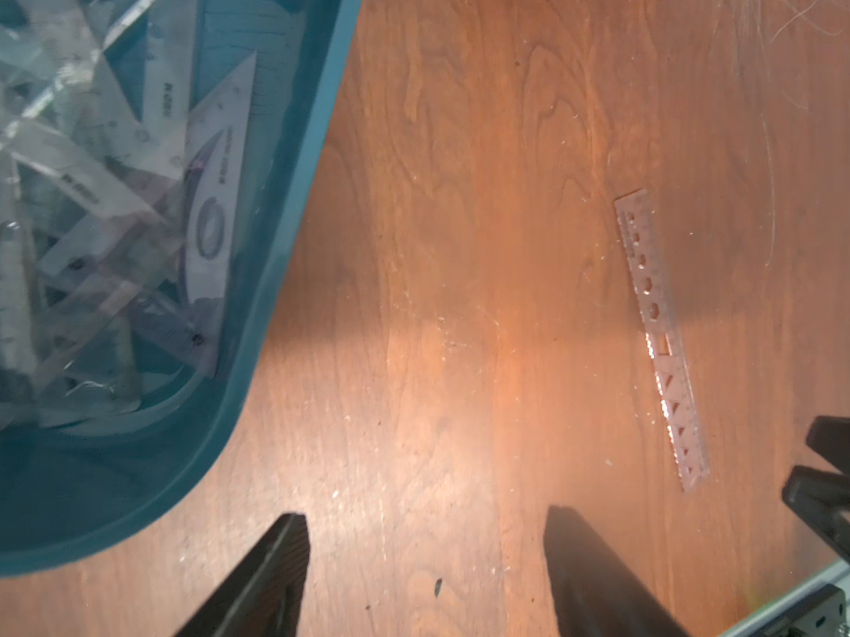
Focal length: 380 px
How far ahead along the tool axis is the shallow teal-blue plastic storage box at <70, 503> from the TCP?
Around 1.4 centimeters forward.
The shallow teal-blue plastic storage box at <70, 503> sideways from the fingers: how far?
That's 10.9 centimeters to the left.
